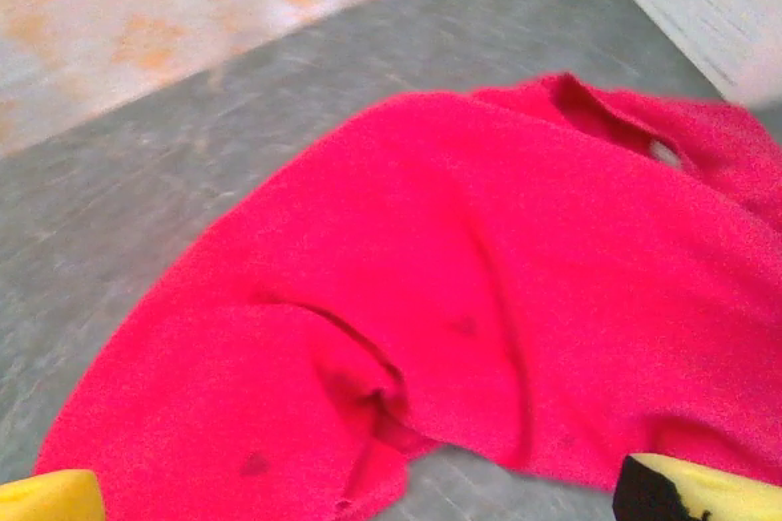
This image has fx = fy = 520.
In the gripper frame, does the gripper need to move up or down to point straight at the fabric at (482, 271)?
down

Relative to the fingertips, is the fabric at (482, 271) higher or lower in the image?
higher

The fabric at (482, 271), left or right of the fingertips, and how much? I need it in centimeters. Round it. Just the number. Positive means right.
7

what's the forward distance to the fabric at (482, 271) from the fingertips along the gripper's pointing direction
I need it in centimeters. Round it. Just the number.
19

